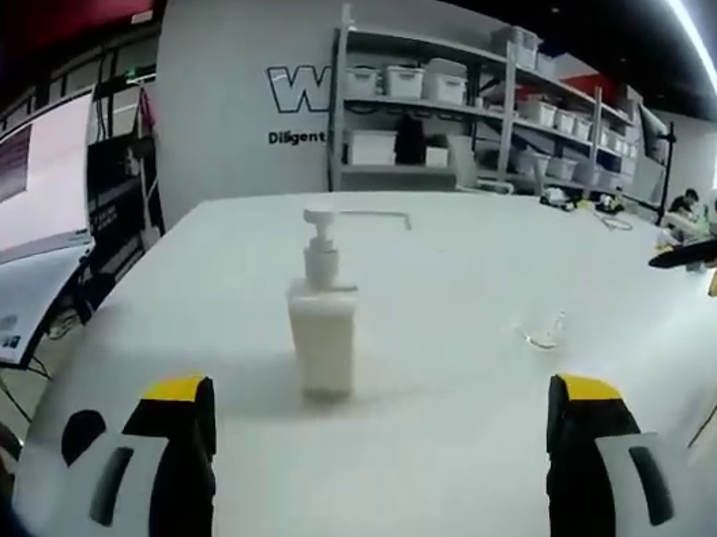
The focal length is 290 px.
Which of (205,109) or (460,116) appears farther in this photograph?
(460,116)

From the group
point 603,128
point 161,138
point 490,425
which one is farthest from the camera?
point 603,128

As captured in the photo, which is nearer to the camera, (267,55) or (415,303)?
(415,303)

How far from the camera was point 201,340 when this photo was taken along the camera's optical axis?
1.141 feet

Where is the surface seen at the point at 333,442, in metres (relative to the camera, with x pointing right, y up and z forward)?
(-0.026, -0.162, 0.234)

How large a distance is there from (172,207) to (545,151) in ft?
14.157

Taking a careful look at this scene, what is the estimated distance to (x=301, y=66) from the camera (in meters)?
2.156

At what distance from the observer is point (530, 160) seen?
2.328 meters

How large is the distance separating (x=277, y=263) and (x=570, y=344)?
538 millimetres

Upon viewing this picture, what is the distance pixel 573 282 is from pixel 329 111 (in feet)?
8.281

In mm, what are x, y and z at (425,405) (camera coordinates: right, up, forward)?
(68, -144, 273)

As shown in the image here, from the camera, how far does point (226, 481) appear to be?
182mm

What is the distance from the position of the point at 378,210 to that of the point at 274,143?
199.9 centimetres

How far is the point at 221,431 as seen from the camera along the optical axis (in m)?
0.231

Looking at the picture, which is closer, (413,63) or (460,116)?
(413,63)

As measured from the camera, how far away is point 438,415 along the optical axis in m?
0.260

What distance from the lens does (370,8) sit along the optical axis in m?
1.902

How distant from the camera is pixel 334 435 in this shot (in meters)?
0.241

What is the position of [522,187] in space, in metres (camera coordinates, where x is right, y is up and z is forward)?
(1.602, 0.790, 2.429)

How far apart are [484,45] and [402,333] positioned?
3316 millimetres

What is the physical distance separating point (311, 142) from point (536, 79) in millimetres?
2400

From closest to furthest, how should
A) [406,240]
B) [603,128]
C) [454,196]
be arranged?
1. [406,240]
2. [454,196]
3. [603,128]

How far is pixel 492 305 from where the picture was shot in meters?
0.433
